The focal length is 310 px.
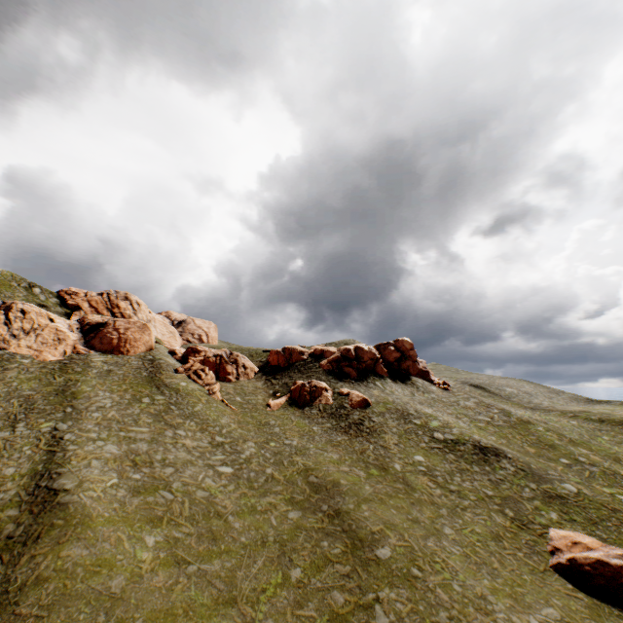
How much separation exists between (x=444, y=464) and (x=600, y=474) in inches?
688

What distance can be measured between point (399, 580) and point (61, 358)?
4539 cm

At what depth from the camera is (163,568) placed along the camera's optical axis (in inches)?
726

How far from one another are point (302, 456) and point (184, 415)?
14200 millimetres

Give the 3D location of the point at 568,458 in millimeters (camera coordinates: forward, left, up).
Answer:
(37344, -30867, -17680)

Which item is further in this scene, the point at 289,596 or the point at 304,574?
the point at 304,574

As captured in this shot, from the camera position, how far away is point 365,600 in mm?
18438

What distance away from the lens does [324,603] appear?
715 inches

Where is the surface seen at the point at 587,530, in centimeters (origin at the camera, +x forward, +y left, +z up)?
(2652, -2349, -1860)

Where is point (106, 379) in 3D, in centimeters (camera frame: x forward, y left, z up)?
(3825, 2516, -831)

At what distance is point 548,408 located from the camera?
6222cm

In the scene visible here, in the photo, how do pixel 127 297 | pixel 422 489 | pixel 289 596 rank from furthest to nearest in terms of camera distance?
pixel 127 297 → pixel 422 489 → pixel 289 596

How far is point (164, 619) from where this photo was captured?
15.9m

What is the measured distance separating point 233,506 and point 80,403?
798 inches

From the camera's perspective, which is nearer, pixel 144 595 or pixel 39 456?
pixel 144 595

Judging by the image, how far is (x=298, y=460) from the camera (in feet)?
105

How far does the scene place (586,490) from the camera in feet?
103

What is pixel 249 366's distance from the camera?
2197 inches

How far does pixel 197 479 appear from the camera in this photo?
26.7m

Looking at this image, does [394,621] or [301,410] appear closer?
[394,621]

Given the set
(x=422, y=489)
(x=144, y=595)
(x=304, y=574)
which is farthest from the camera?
(x=422, y=489)

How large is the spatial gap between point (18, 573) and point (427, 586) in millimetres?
23039

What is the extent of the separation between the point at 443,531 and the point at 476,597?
537 centimetres
